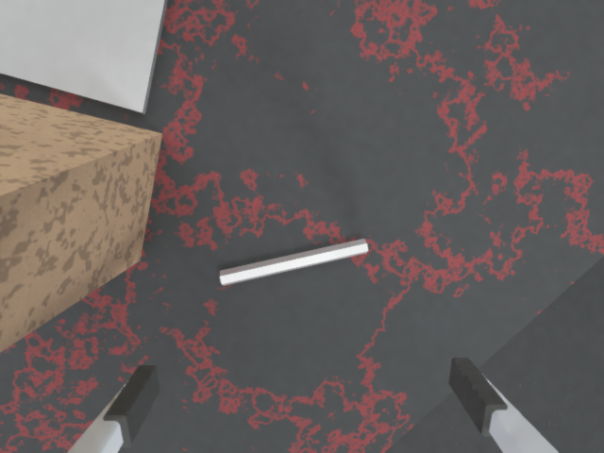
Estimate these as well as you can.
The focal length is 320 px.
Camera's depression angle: 79 degrees
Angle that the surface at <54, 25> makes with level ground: 0 degrees
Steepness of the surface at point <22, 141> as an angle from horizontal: 74 degrees
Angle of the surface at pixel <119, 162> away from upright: 0 degrees
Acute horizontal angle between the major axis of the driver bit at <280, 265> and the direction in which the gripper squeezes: 11 degrees
